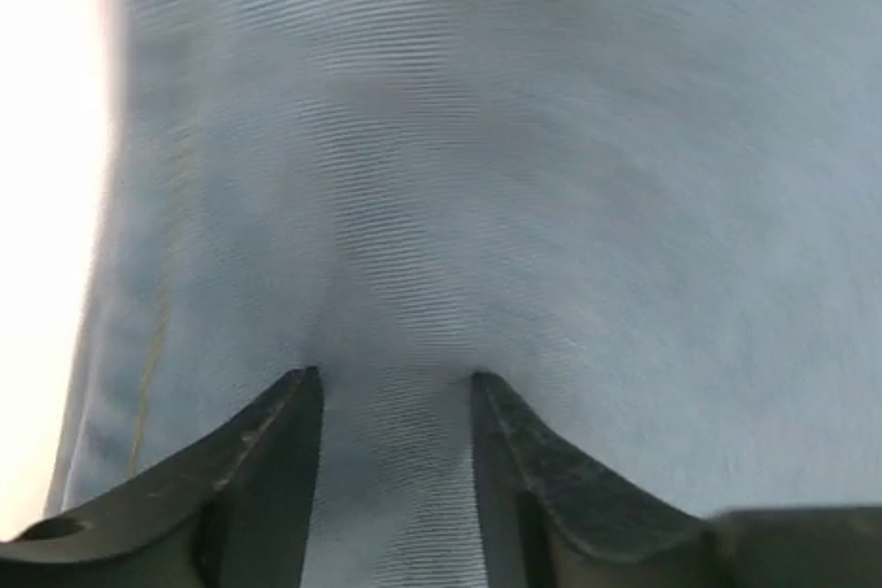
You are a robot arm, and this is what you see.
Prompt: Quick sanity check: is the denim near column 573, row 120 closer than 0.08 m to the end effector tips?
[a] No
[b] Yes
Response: [b]

